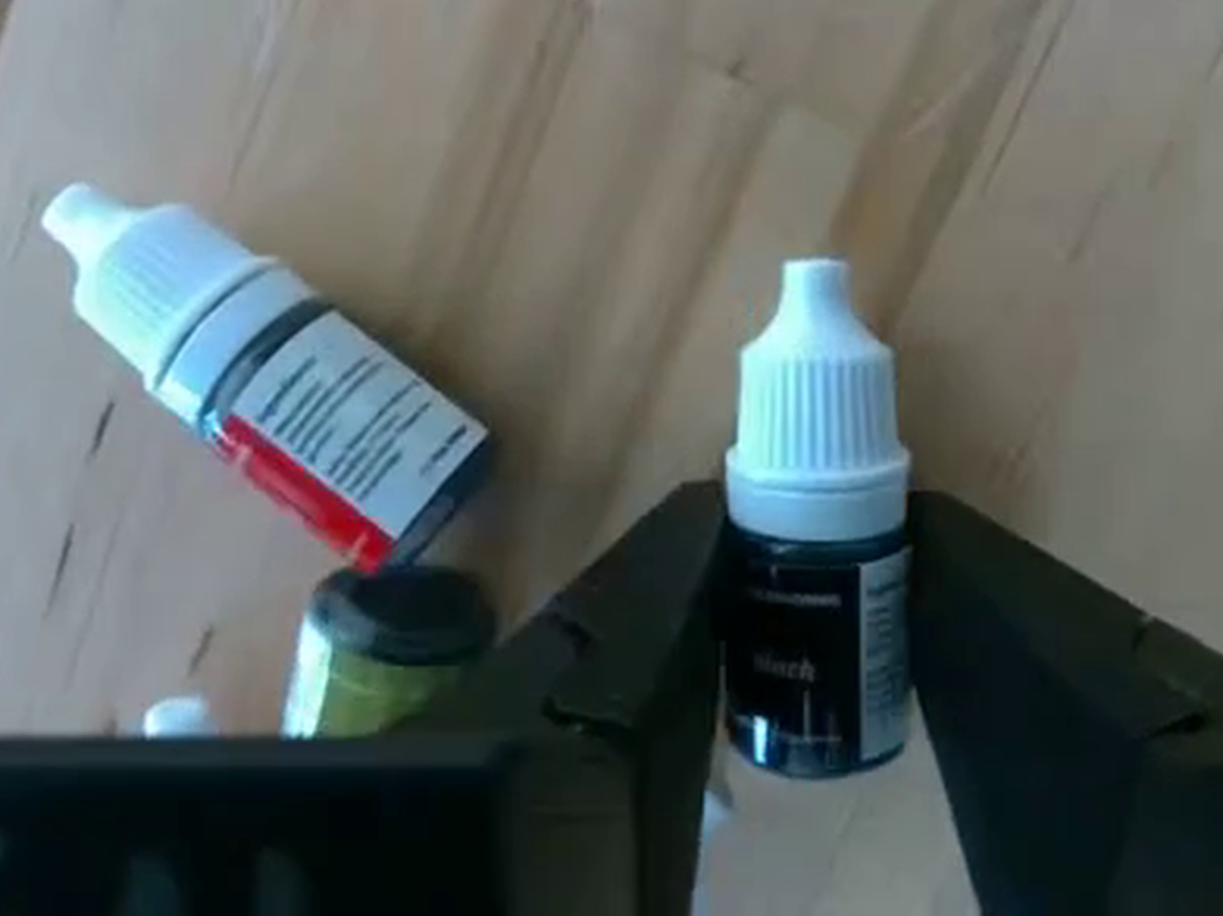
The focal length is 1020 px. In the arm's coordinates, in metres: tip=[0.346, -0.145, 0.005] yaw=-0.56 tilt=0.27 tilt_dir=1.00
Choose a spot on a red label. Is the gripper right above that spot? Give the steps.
Red label: at (273, 473)
Going straight down, the gripper lands at: (829, 540)
Error right in the picture ≈ -0.051 m
Error up in the picture ≈ 0.012 m
Picture right, in the arm's axes = (cos(yaw), sin(yaw)) = (cos(-0.56), sin(-0.56)) = (0.847, -0.531)
Picture up, in the arm's axes = (-sin(yaw), cos(yaw)) = (0.531, 0.847)
Move = error right × picture right + error up × picture up = -0.051 × (0.847, -0.531) + 0.012 × (0.531, 0.847) = (-0.037, 0.037) m
Goal = tip + move = (0.346, -0.145) + (-0.037, 0.037) = (0.309, -0.108) m
Distance to move = √((-0.037)² + 0.037²) = 0.052 m
Lined up (within 0.02 m)? 0.052 ≥ 0.02, so no
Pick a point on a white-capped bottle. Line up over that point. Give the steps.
White-capped bottle: at (323, 417)
Going straight down, the gripper lands at: (829, 540)
Error right in the picture ≈ -0.046 m
Error up in the picture ≈ 0.016 m
Picture right, in the arm's axes = (cos(yaw), sin(yaw)) = (cos(-0.56), sin(-0.56)) = (0.847, -0.531)
Picture up, in the arm's axes = (-sin(yaw), cos(yaw)) = (0.531, 0.847)
Move = error right × picture right + error up × picture up = -0.046 × (0.847, -0.531) + 0.016 × (0.531, 0.847) = (-0.030, 0.038) m
Goal = tip + move = (0.346, -0.145) + (-0.030, 0.038) = (0.316, -0.107) m
Distance to move = √((-0.030)² + 0.038²) = 0.048 m
Already lined up (within 0.02 m)? 0.048 ≥ 0.02, so no
